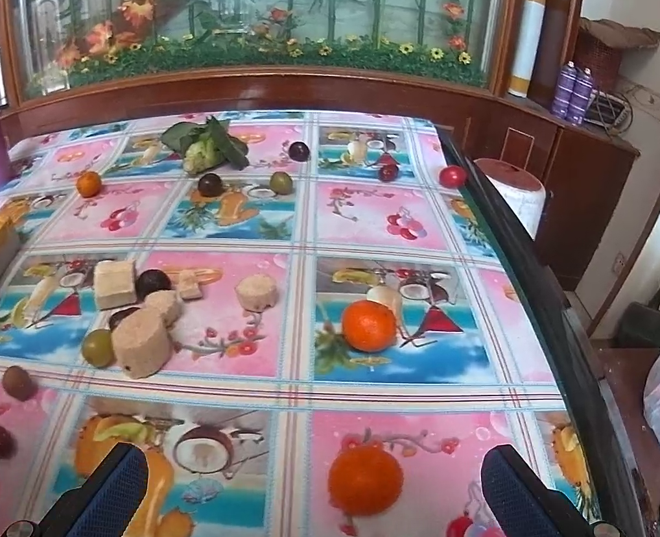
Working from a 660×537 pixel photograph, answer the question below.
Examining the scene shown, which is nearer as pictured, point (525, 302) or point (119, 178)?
point (525, 302)

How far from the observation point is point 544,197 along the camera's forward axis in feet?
3.701

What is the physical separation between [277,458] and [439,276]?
20.4cm

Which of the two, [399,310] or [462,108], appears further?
[462,108]

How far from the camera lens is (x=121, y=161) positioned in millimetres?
498

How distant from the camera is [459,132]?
1.307 m

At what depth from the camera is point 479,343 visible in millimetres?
267

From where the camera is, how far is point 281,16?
3.737 feet

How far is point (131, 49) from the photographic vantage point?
3.692ft

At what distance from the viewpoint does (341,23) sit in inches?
46.09

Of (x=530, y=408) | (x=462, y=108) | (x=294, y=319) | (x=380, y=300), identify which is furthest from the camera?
(x=462, y=108)

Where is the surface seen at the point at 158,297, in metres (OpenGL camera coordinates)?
(-0.118, -0.018, -0.256)

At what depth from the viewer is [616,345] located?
3.576 ft

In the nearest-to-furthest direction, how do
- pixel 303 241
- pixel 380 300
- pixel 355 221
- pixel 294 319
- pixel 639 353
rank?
pixel 294 319 < pixel 380 300 < pixel 303 241 < pixel 355 221 < pixel 639 353

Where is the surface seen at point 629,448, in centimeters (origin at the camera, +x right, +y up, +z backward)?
(21.4, -11.4, -20.0)

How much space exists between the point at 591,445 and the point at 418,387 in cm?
12.7

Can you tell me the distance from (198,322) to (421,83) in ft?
3.942

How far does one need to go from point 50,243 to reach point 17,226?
0.294 ft

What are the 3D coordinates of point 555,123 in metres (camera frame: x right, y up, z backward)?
(0.754, 0.516, -1.129)

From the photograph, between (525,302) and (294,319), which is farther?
(525,302)

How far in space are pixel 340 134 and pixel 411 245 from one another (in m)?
0.252

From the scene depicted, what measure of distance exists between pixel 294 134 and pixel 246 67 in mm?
836

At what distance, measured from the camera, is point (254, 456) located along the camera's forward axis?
189 millimetres
